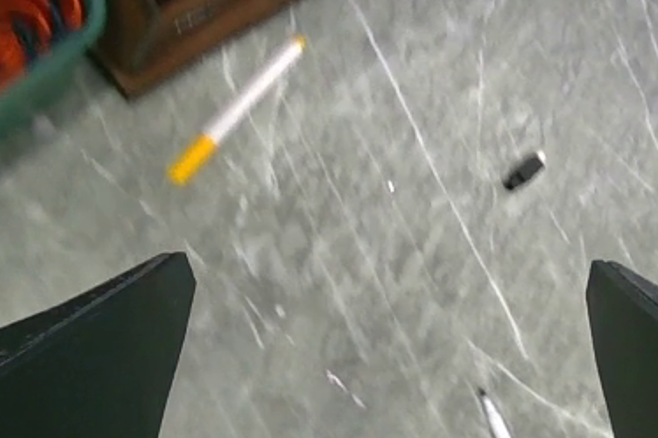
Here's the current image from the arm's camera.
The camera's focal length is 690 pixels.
The fingertips would draw even with the white marker at (261,85) after a forward move of 23.8 cm.
The white pen at (498,428) is at a depth of 43.8 cm.
Lining my fingers up with the white marker at (261,85) takes a sideways move of 9.3 cm left.
Measured left/right from the fingertips, the white pen at (498,428) sits 5.7 cm right.
